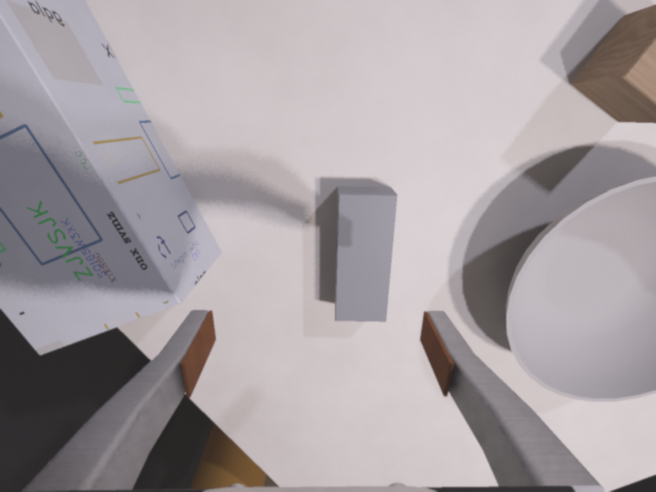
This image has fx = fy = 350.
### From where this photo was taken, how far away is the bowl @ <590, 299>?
The camera is 26.8 cm from the bowl @ <590, 299>.

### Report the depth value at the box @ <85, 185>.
About 16.7 cm from the camera.

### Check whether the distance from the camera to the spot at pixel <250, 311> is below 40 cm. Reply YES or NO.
YES

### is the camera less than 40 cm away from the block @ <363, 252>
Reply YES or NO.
YES

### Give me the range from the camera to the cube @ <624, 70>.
The depth is 18.0 cm.

